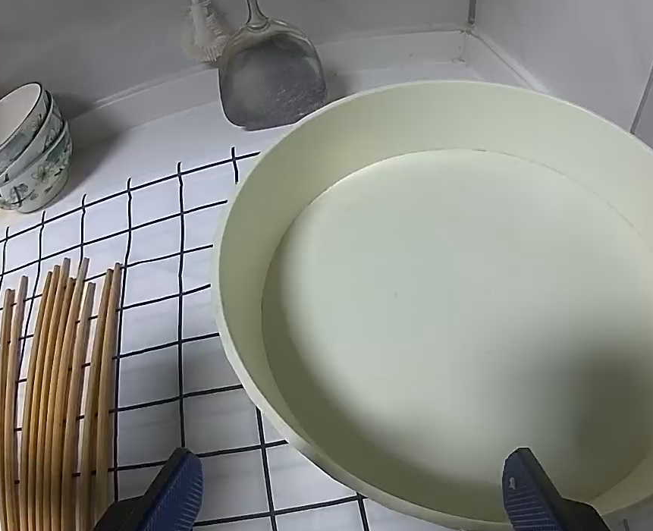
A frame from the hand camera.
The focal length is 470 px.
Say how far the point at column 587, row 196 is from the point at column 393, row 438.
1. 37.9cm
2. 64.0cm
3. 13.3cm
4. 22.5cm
4
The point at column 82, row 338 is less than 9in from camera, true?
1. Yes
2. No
2
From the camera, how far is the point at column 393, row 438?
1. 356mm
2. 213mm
2
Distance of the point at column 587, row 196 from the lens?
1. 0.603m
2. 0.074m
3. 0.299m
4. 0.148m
3
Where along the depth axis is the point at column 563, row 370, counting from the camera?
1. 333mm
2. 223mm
2
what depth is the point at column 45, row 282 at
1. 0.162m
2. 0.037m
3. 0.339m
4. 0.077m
3
